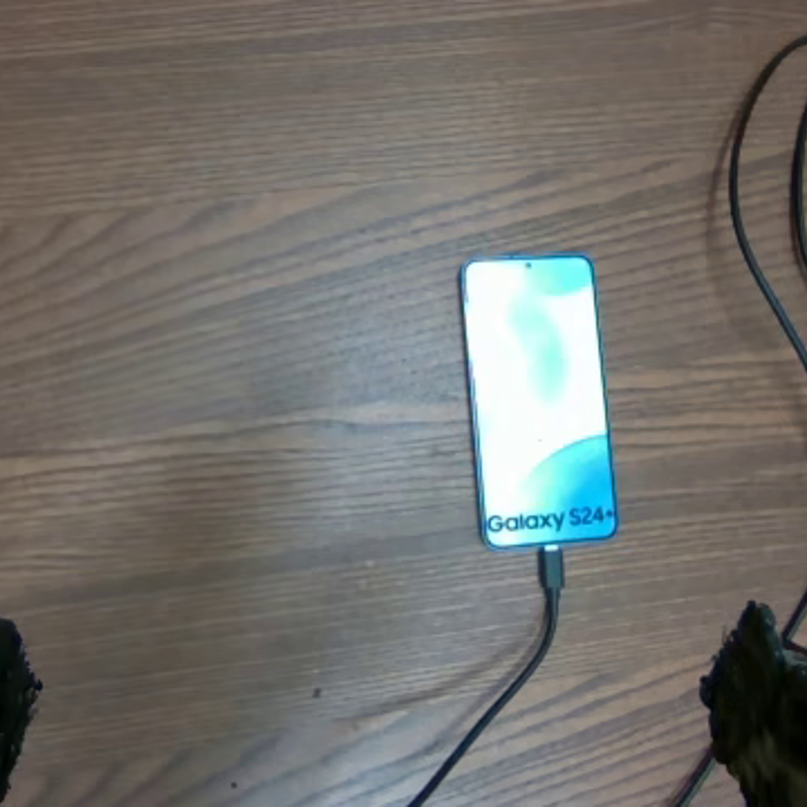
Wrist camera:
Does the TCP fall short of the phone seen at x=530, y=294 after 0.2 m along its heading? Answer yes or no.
Yes
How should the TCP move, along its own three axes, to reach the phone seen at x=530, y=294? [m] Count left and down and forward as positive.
(-0.080, 0.050, 0.317)
